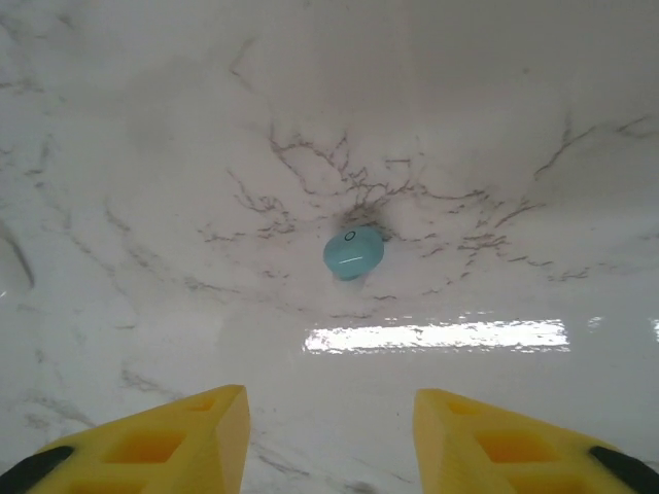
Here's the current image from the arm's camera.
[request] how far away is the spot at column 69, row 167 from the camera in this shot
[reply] From where the picture was taken, the spot at column 69, row 167 is about 19.5 cm away.
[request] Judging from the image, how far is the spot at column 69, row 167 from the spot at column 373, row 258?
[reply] The Euclidean distance from the spot at column 69, row 167 to the spot at column 373, row 258 measures 15.8 cm.
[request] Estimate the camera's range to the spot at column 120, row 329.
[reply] From the lens, the spot at column 120, row 329 is about 22.5 cm away.
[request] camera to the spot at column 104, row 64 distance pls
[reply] The spot at column 104, row 64 appears at a camera distance of 16.4 cm.
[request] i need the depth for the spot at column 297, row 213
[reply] From the lens, the spot at column 297, row 213 is about 15.3 cm away.
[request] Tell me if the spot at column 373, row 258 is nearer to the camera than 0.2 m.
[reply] Yes
